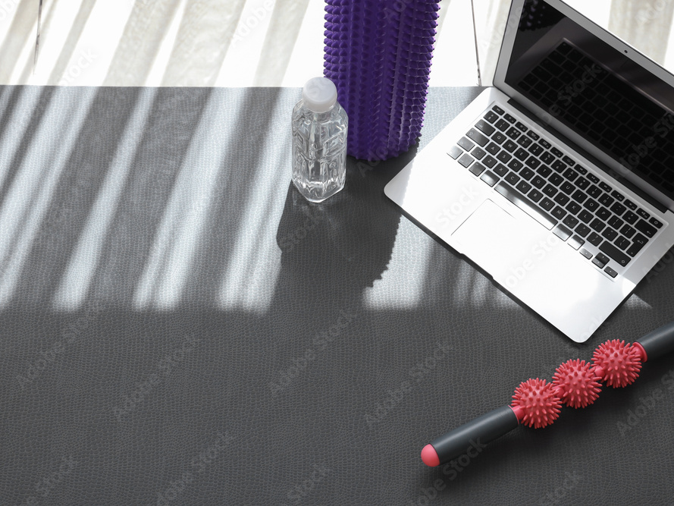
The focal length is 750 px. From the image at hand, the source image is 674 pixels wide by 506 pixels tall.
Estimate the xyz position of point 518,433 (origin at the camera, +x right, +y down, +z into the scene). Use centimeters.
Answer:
(24, 24, 99)

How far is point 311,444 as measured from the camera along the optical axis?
0.99 m

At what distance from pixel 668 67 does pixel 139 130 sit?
95 cm

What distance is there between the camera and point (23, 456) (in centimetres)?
98

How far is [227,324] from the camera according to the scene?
106 cm

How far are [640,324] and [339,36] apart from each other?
578mm

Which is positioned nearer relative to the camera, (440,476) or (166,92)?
(440,476)

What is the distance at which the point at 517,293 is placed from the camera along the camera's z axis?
1.07m

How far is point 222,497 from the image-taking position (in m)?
0.96

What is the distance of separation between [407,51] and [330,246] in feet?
0.98

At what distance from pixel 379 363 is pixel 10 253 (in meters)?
0.55

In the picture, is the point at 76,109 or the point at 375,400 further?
the point at 76,109

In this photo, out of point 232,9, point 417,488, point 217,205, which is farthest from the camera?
point 232,9

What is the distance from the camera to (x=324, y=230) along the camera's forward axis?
113 centimetres

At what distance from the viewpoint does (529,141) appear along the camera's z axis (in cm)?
116

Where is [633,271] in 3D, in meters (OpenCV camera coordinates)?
(0.43, 0.03, 1.08)

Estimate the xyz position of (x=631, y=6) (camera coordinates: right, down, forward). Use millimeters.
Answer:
(566, -474, 1440)

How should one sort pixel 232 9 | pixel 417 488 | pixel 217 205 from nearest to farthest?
pixel 417 488, pixel 217 205, pixel 232 9

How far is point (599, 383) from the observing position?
1001mm

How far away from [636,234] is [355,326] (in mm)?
434

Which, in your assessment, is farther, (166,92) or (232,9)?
(232,9)

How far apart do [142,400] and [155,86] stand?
520mm

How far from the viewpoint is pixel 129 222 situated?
3.68ft
